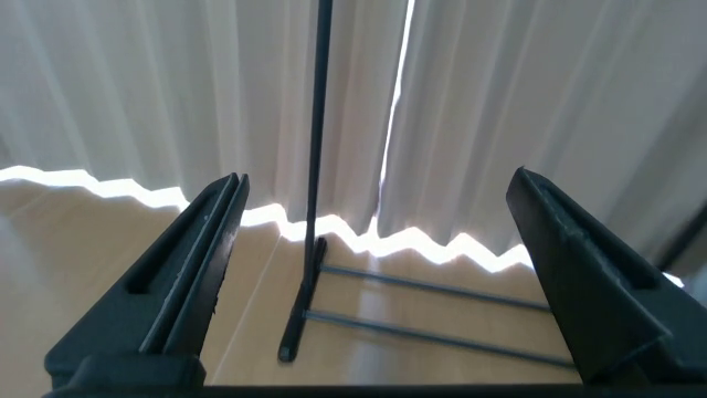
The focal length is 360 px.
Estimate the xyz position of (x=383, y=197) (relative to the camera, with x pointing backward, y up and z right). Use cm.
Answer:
(-101.9, -1.5, 10.5)

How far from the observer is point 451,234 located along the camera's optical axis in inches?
41.58

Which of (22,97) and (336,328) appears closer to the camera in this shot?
(336,328)

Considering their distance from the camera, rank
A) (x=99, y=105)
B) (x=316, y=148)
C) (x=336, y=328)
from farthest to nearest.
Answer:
(x=99, y=105) > (x=336, y=328) > (x=316, y=148)

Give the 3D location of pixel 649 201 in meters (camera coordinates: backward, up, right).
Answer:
(-0.904, -0.028, 0.778)

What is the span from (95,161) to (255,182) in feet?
1.84

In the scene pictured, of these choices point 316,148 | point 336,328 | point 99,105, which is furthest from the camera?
point 99,105

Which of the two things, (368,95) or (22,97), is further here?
(22,97)

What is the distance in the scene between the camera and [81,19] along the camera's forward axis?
909mm

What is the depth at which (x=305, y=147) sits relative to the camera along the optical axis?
3.169 ft

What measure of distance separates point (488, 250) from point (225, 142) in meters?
0.85

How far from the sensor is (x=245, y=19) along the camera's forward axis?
815 mm

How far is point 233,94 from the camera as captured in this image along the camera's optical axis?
3.068 feet

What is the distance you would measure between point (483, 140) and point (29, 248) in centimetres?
126.2

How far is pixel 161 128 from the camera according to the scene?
3.421 ft

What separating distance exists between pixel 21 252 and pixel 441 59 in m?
1.22

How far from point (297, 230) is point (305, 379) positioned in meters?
0.46

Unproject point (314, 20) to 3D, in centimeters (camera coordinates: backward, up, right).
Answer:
(-77.4, 36.9, -6.9)

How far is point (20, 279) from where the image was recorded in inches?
35.90

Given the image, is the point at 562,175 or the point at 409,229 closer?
the point at 562,175

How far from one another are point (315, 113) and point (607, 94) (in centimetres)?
67.6

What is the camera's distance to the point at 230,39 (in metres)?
0.85

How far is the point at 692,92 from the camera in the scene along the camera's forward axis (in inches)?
29.28
